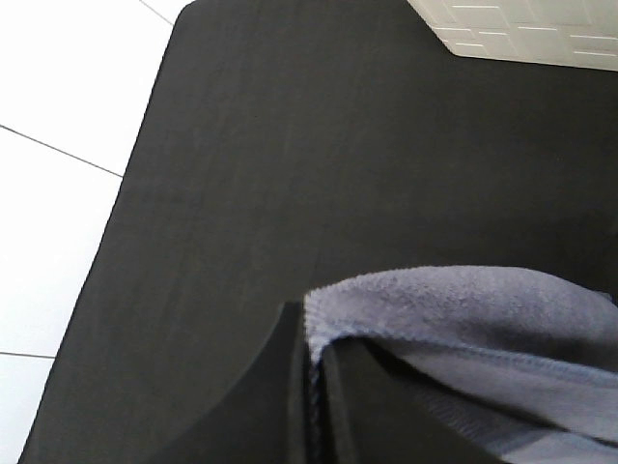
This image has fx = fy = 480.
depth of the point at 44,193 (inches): 37.0
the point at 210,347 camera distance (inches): 28.7
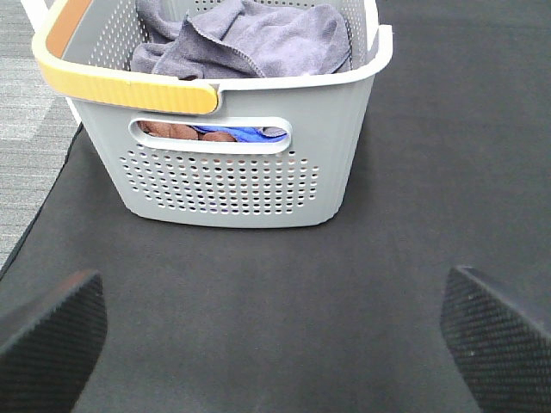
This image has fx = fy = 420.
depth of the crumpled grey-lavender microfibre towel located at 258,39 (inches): 20.2
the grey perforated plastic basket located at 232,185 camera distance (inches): 14.4
